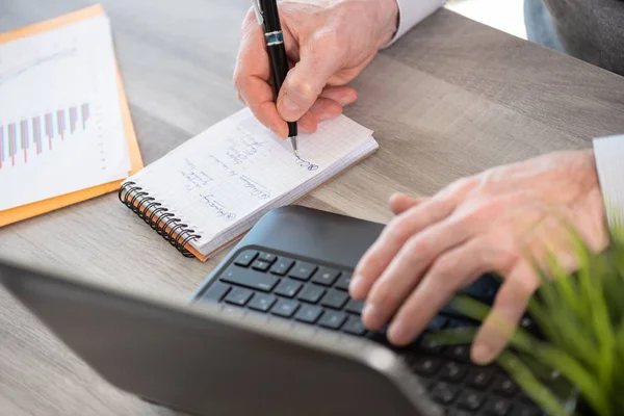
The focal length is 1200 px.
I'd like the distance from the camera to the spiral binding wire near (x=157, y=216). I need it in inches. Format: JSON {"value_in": 28.4}
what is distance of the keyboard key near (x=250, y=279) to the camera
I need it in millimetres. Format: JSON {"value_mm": 651}
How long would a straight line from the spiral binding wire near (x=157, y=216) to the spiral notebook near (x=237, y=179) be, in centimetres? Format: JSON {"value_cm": 5.5}
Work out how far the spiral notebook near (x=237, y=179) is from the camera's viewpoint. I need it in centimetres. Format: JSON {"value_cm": 73.9}
